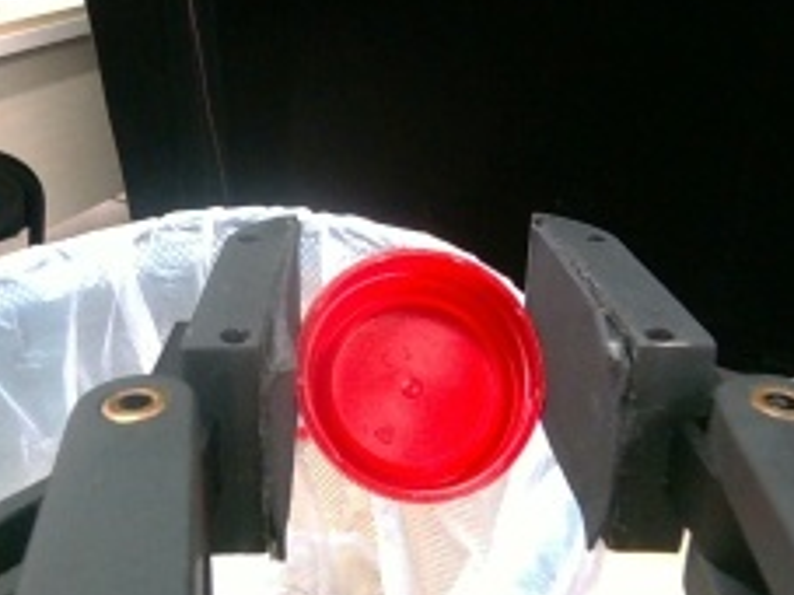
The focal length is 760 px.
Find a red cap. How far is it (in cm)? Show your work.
Position in the image: (417, 372)
Endpoints: (421, 250), (421, 502)
Span in the image = 502 − 250 = 252 px
Actual span ≈ 3.3 cm
Depth = focal length × actual span / span in the image = 760 × 3.3 / 252 = 10.0 cm
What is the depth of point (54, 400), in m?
0.31
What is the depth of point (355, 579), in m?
0.38
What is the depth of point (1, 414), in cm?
29.6
